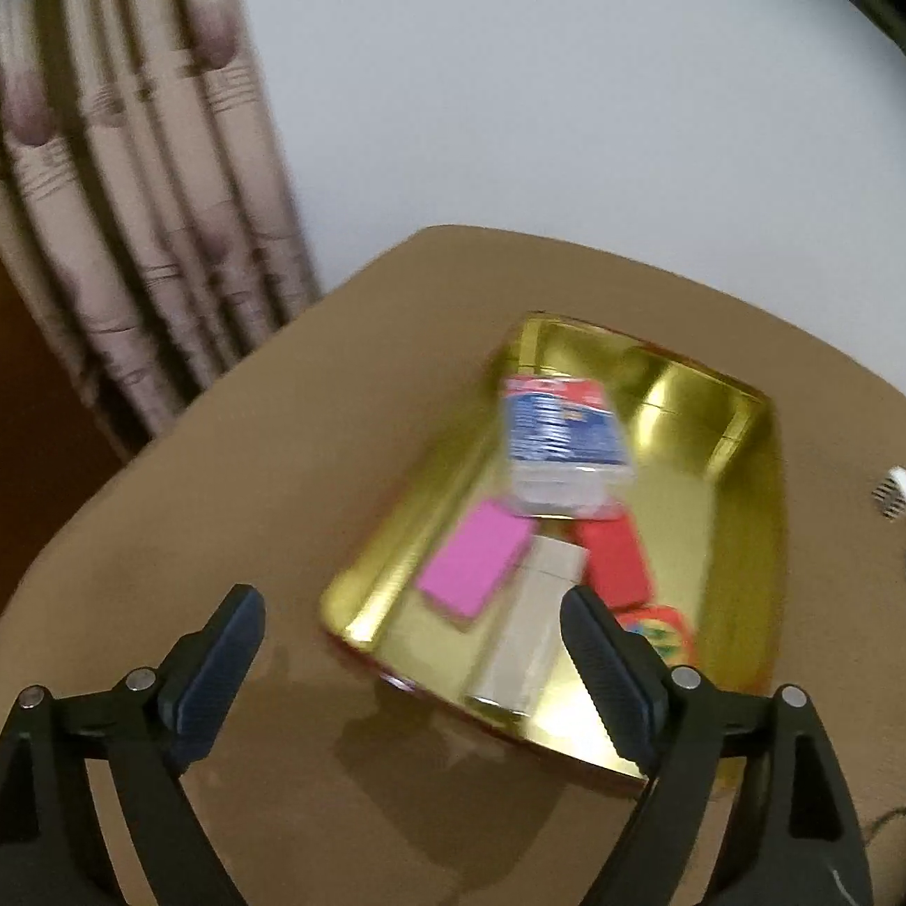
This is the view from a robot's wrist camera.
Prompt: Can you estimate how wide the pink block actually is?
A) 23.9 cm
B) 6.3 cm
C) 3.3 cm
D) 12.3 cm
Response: C

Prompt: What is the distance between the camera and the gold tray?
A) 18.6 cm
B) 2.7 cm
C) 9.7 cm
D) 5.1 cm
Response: A

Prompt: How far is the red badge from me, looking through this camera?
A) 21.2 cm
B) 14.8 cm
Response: B

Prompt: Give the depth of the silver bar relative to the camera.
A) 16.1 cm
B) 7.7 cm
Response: A

